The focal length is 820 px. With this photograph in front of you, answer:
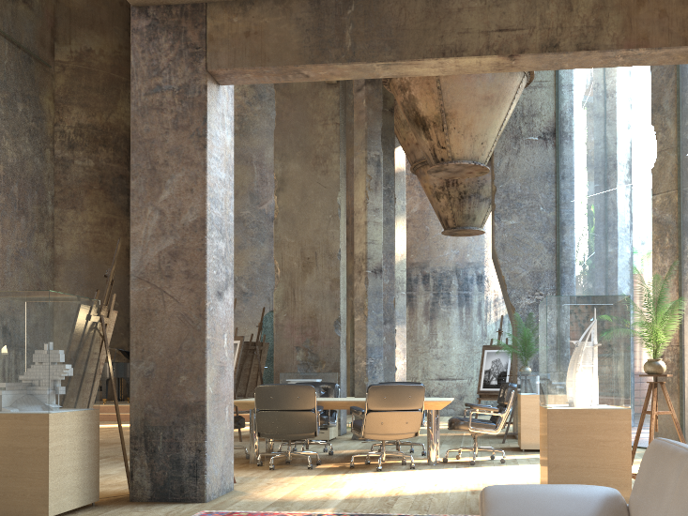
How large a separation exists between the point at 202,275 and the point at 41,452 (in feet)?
5.78

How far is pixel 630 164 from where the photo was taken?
27.6 meters

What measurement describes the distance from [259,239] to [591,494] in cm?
1795

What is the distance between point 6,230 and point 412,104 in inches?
479

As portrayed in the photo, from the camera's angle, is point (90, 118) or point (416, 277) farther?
point (90, 118)

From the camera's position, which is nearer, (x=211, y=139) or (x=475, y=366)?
(x=211, y=139)

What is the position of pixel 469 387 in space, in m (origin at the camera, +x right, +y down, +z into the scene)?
(2.98, 3.04, 19.24)

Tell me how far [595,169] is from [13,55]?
33.8 m

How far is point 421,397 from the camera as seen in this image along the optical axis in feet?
27.1

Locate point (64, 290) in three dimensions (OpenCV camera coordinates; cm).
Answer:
(-712, 85, 2138)

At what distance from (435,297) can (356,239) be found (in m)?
7.26

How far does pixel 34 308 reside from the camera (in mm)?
43493

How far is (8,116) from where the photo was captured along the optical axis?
65.0ft

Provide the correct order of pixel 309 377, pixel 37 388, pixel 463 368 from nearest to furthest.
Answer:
1. pixel 463 368
2. pixel 37 388
3. pixel 309 377

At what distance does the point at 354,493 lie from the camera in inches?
260

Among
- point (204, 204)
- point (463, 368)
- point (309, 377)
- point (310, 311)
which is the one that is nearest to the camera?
point (204, 204)

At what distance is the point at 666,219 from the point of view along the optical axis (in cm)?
1009

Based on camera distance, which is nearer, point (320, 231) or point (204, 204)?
point (204, 204)

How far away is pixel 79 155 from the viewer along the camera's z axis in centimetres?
2203

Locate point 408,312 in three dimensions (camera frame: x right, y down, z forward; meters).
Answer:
(1.54, 1.31, 19.58)

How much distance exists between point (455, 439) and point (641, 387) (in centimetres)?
1692

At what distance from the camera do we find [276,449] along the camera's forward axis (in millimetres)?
10603

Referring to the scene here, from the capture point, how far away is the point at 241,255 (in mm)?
20597
